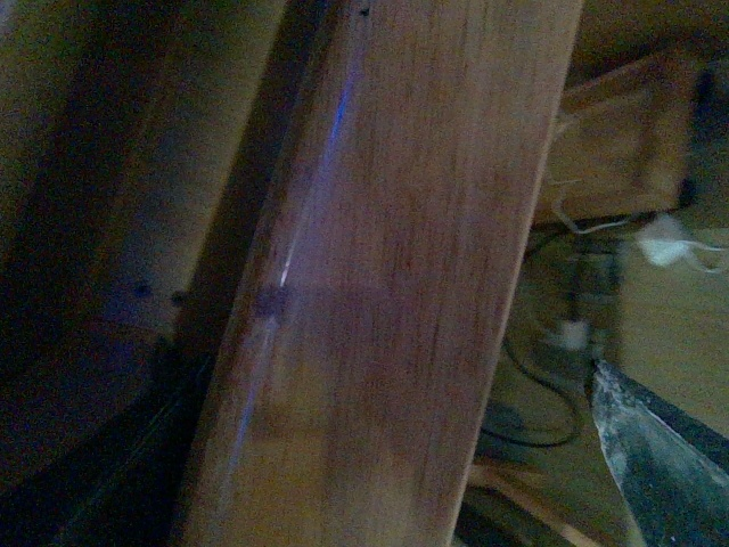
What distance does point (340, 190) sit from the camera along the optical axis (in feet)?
0.260

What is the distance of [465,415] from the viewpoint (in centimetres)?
8.2

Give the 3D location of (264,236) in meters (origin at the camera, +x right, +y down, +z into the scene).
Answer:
(-0.017, -0.007, 0.078)

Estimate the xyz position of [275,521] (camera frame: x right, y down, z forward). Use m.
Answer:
(-0.015, 0.040, 0.076)

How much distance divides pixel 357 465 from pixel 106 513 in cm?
3.9

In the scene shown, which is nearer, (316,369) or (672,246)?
(316,369)

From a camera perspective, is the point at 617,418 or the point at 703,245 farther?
the point at 703,245

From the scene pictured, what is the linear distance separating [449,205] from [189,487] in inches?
2.59

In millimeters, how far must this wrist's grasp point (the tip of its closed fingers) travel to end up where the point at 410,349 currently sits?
23

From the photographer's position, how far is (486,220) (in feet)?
0.271

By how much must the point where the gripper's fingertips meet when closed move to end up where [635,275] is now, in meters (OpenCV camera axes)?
(0.438, -0.029, 0.642)

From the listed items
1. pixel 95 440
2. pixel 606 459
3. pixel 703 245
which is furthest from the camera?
pixel 703 245

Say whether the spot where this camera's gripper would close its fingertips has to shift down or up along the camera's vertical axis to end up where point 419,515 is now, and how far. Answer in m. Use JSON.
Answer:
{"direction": "down", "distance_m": 0.021}

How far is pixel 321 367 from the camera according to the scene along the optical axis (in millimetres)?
78

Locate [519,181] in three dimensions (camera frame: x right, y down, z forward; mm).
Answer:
(29, -18, 83)

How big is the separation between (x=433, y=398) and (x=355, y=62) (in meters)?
0.061

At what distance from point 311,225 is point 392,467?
1.77 inches

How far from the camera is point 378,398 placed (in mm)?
80

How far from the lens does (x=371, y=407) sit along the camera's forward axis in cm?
8.0

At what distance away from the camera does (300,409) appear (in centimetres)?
7.7

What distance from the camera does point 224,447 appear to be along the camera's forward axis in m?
0.075

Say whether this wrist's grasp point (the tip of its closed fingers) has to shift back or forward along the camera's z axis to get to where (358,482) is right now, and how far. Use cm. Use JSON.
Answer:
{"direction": "back", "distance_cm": 2.3}

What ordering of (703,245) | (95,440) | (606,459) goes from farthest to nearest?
(703,245) → (606,459) → (95,440)

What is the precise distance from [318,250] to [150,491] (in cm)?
4.8

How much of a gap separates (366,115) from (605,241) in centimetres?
83.4

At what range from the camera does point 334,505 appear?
7.8 cm

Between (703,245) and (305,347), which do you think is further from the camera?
(703,245)
